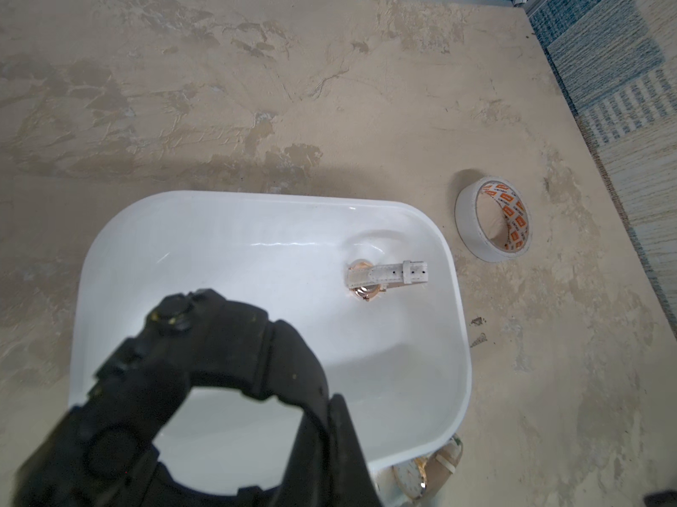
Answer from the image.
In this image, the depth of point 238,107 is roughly 0.255 meters.
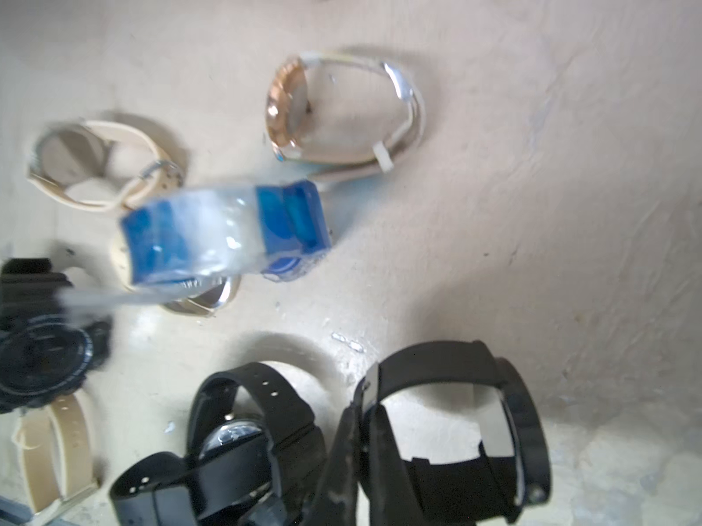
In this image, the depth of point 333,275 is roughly 0.147 meters.
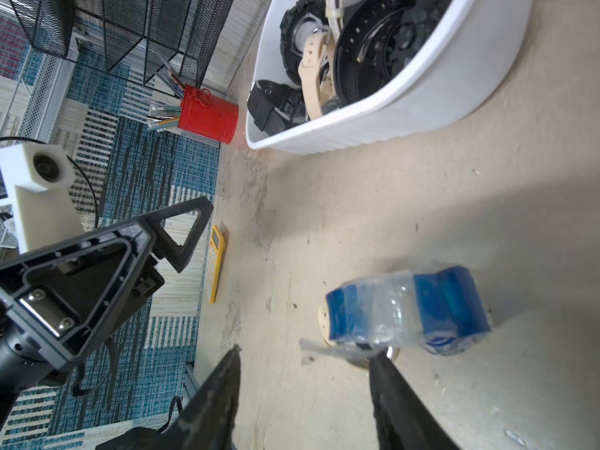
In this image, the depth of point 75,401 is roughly 0.560 meters.
